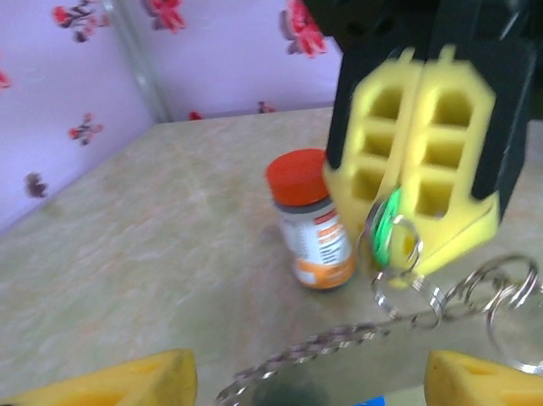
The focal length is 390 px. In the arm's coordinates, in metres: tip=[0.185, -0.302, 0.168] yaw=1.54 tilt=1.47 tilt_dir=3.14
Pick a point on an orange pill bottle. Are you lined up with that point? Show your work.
Orange pill bottle: pixel (310, 220)
Going straight down, the gripper lands: below the picture
Error right in the picture: about -0.019 m
Error up in the picture: about 0.168 m
Picture right, in the arm's axes = (cos(yaw), sin(yaw)) = (cos(1.54), sin(1.54)) = (0.031, 1.000)
Picture up, in the arm's axes = (-sin(yaw), cos(yaw)) = (-1.000, 0.031)
Move = error right * picture right + error up * picture up = -0.019 * (0.031, 1.000) + 0.168 * (-1.000, 0.031) = (-0.169, -0.014) m
New position = tip + move = (0.185, -0.302) + (-0.169, -0.014) = (0.016, -0.316) m
Length of the move = sqrt((-0.169)^2 + (-0.014)^2) = 0.170 m
Lined up (within 0.02 m)? 0.170 >= 0.02, so no
